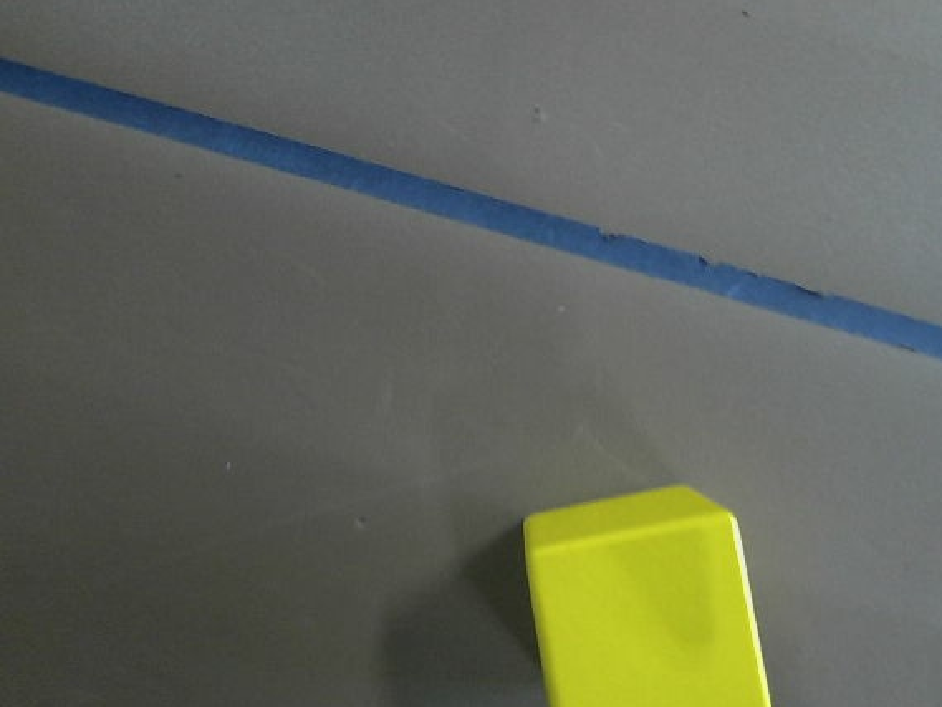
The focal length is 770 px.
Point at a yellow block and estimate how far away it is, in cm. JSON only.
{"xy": [638, 577], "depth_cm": 17.1}
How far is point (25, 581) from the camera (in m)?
0.22
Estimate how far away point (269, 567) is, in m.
0.22
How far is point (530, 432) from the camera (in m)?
0.22
